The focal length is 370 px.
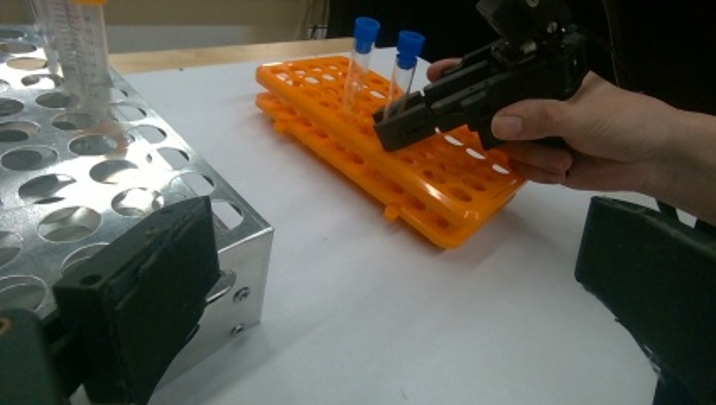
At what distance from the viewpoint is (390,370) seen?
0.199m

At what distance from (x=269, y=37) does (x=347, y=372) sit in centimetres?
184.9

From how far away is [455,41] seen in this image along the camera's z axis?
123.1cm

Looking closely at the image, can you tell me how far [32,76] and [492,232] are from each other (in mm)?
329

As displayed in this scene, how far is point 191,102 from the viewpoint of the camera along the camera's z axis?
0.360m

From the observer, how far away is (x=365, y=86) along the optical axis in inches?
14.72

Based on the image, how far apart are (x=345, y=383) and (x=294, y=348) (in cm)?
3.2

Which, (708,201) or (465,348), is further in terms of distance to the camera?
(708,201)

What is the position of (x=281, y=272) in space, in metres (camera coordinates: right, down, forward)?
(-0.048, 0.044, 0.231)

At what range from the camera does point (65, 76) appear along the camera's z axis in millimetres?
208

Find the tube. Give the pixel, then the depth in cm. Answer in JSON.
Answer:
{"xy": [406, 71], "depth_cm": 24.4}

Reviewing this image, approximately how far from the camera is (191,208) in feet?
0.267

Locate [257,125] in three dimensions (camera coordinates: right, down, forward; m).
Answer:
(-0.097, -0.074, 0.354)

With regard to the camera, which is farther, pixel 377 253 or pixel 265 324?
pixel 377 253

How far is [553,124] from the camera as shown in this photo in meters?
0.224

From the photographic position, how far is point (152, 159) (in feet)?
0.567

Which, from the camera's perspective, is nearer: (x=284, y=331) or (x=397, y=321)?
(x=284, y=331)

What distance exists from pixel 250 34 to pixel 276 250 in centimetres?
172.6
